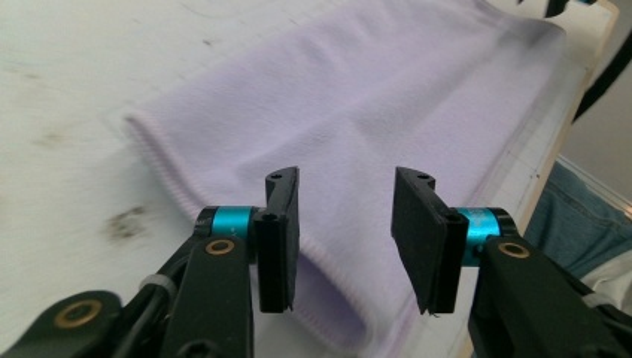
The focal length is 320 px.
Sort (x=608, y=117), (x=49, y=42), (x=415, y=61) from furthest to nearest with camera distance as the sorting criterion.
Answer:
1. (x=608, y=117)
2. (x=415, y=61)
3. (x=49, y=42)

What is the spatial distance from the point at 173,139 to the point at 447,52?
26.0 centimetres

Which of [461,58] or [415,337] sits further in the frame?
[461,58]

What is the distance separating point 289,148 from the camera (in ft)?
0.68

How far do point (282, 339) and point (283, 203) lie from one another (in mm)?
97

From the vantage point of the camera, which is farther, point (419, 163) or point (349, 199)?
point (419, 163)

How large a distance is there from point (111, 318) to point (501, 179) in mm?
249

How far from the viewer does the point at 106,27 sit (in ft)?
0.78

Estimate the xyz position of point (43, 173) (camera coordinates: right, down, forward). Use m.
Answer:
(-0.145, -0.003, 0.170)

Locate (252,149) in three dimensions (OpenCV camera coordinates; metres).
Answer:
(-0.039, -0.018, 0.201)

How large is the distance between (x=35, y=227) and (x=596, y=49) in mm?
541

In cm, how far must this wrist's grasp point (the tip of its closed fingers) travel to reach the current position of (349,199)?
8.1

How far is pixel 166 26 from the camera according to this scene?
25.2 centimetres

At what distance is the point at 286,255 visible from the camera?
0.255 ft

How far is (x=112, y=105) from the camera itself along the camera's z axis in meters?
0.20

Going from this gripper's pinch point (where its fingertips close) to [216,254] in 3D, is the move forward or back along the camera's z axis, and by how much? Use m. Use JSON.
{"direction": "back", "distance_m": 0.047}

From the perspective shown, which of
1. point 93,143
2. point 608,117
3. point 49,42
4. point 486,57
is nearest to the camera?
point 93,143

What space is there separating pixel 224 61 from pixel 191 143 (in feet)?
0.28

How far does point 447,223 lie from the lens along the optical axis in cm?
7.3

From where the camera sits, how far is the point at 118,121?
19.7 cm

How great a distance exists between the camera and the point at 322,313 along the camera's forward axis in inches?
6.20

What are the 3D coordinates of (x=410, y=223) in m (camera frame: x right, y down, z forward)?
(0.027, 0.013, 0.093)

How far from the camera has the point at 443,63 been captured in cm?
29.6

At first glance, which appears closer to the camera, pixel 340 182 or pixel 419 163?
pixel 340 182

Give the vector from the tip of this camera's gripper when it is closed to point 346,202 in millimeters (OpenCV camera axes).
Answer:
(8, 6, 78)

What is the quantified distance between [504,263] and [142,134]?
0.18m

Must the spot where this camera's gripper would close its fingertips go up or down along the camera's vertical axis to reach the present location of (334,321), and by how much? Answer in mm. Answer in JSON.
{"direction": "down", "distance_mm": 62}
